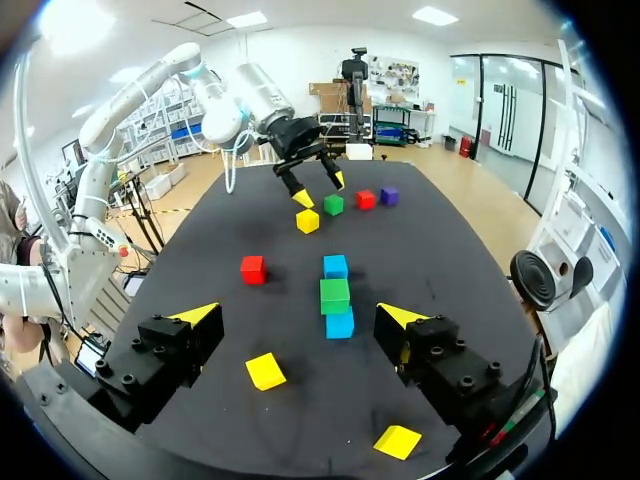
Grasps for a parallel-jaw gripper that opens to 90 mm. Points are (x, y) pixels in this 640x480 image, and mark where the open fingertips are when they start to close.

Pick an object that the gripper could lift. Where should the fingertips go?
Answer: [[290, 222], [325, 227]]

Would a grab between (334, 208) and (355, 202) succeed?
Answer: No

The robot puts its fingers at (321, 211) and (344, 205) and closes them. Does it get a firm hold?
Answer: Yes

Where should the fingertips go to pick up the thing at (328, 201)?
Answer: [[319, 208], [347, 208]]

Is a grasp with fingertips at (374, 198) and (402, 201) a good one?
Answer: Yes

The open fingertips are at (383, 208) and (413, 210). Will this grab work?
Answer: No

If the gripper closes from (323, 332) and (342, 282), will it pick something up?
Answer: Yes

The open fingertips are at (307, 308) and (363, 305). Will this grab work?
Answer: Yes

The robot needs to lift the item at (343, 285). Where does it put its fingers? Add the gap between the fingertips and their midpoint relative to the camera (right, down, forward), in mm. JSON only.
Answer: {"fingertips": [[311, 312], [360, 309]], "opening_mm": 57, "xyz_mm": [35, 90, 229]}

